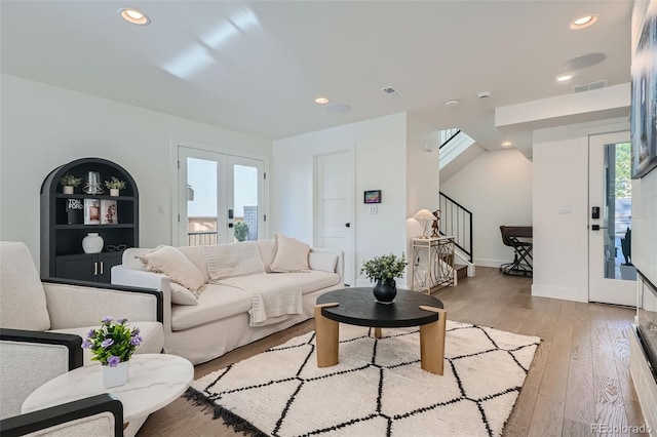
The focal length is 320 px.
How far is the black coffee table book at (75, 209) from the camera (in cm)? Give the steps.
Endpoints: (74, 198), (74, 224)
Actual span ≈ 28.5 cm
Span in the image = 224 - 198 = 26 px
Distance = focal length * actual span / span in the image = 320 * 28.5 / 26 = 350.8 cm
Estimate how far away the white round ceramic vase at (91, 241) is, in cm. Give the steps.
Endpoints: (81, 243), (104, 243)
Actual span ≈ 24.7 cm
Span in the image = 104 - 81 = 23 px
Distance = focal length * actual span / span in the image = 320 * 24.7 / 23 = 343.7 cm
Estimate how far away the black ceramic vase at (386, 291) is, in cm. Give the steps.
Endpoints: (385, 278), (385, 303)
Actual span ≈ 18.5 cm
Span in the image = 303 - 278 = 25 px
Distance = focal length * actual span / span in the image = 320 * 18.5 / 25 = 236.8 cm
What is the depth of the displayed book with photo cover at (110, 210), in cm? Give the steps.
Endpoints: (109, 199), (109, 224)
Actual span ≈ 28.8 cm
Span in the image = 224 - 199 = 25 px
Distance = focal length * actual span / span in the image = 320 * 28.8 / 25 = 368.6 cm
